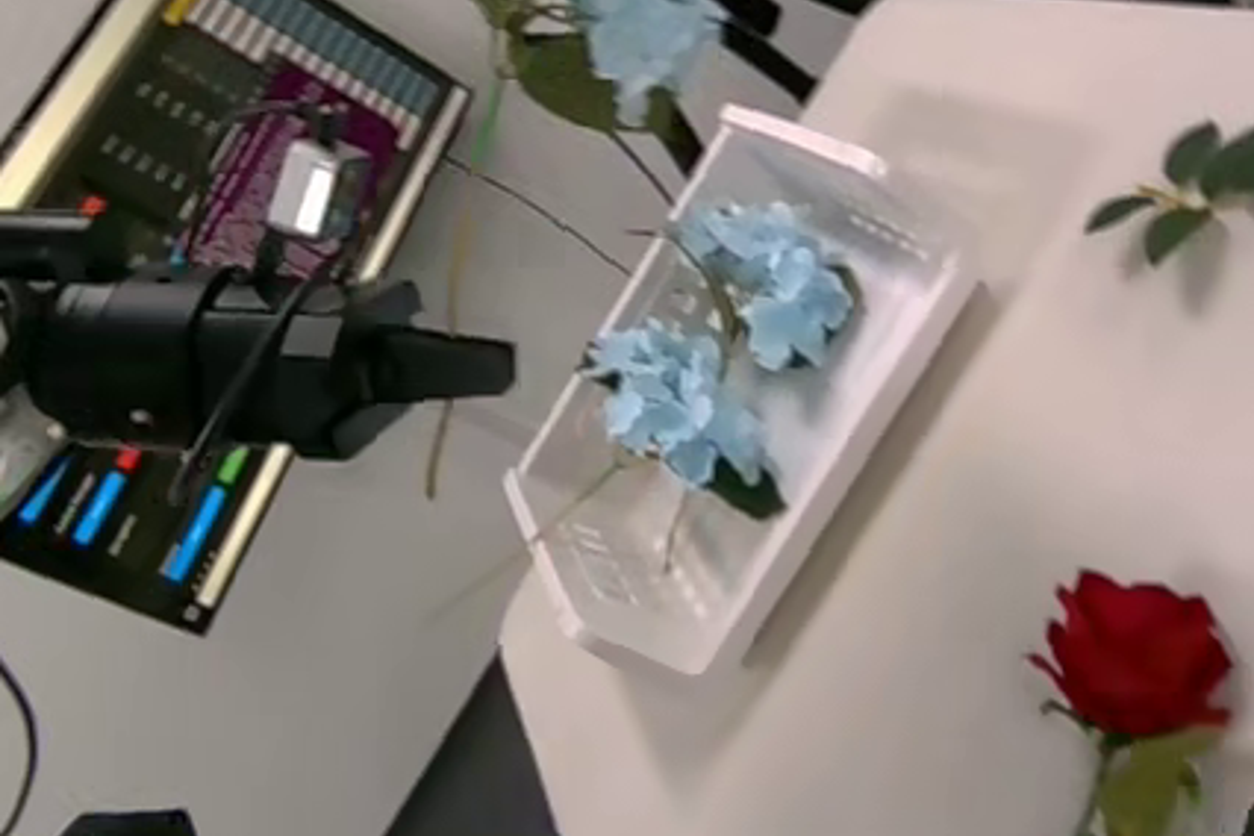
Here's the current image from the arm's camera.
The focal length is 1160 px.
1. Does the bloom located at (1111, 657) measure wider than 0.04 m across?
Yep.
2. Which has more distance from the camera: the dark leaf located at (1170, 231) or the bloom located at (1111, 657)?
The dark leaf.
